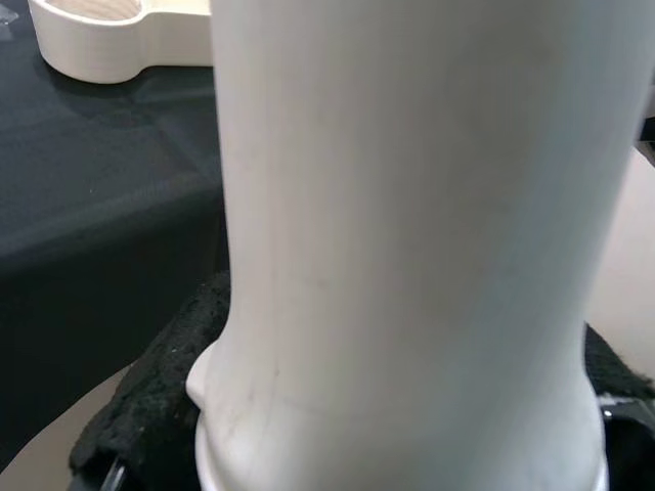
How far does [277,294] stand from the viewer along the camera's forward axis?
0.198 ft

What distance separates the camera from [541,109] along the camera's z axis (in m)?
0.049

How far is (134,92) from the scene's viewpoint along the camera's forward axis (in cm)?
22.2

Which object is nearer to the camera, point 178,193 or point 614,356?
point 614,356

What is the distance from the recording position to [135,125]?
0.206 meters

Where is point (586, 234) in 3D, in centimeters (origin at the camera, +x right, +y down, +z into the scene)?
(3.8, -0.1, 6.3)

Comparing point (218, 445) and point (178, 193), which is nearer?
point (218, 445)

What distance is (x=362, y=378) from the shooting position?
2.27 inches

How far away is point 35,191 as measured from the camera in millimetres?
166

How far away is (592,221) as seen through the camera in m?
0.062

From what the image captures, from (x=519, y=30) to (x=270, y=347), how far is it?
51 millimetres

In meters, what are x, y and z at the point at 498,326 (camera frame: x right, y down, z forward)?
(0.023, 0.012, 0.059)

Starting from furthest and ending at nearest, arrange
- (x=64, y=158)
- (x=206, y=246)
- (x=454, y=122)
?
(x=206, y=246)
(x=64, y=158)
(x=454, y=122)

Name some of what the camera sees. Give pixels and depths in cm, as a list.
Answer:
- leg (409, 224): 5.2 cm

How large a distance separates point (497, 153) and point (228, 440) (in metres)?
0.054

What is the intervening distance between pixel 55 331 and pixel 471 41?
8.20 inches

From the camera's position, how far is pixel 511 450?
0.193 ft

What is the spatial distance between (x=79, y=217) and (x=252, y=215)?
0.471ft
